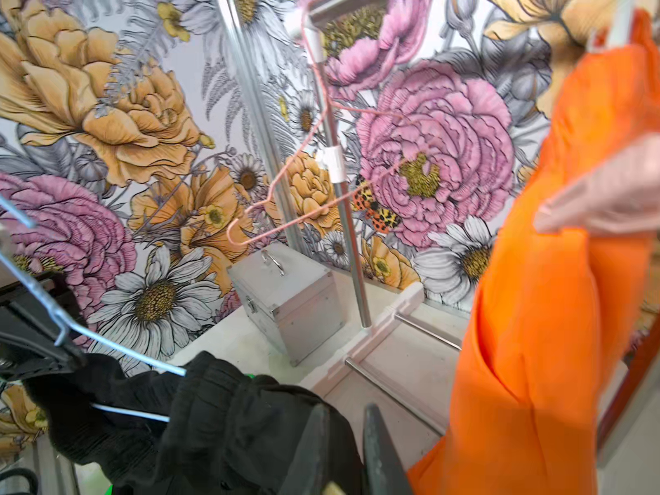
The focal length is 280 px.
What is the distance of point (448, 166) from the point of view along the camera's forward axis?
0.54 meters

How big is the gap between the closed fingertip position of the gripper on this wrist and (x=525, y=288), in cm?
9.5

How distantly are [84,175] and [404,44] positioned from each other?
667mm

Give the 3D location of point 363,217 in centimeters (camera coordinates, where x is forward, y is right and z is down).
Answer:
(76.0, 9.4, -7.5)

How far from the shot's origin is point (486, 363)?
14.4 centimetres

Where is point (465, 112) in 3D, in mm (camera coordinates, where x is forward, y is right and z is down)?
(479, 238, -218)

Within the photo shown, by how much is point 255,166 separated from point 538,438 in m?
0.86

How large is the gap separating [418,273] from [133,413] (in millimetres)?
615

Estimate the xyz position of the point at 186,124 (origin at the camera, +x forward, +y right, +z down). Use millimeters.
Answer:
(711, -347, -277)

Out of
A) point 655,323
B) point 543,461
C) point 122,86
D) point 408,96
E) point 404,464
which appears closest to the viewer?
point 543,461

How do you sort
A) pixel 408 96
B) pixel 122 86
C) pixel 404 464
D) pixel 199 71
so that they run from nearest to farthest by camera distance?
pixel 404 464 → pixel 408 96 → pixel 122 86 → pixel 199 71

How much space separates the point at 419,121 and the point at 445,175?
113 millimetres

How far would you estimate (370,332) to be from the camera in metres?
0.59

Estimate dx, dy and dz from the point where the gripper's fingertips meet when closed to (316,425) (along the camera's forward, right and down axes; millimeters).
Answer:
(-13, -10, -6)

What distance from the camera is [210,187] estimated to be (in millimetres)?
779

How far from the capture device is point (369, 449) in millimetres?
70

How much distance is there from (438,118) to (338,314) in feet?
1.46

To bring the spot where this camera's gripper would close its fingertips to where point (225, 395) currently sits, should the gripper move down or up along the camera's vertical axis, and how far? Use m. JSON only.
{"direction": "down", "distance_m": 0.042}

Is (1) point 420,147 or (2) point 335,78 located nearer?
(1) point 420,147

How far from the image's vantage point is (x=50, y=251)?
58.3 centimetres

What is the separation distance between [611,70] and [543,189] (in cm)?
4.9

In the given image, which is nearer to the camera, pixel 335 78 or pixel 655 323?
pixel 655 323

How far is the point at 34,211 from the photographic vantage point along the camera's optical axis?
0.56 meters

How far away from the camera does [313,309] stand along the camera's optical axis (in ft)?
2.00

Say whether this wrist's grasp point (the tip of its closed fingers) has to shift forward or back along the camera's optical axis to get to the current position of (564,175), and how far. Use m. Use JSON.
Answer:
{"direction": "forward", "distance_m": 0.018}

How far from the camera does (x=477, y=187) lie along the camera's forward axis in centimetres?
51.7

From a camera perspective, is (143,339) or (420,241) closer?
(420,241)
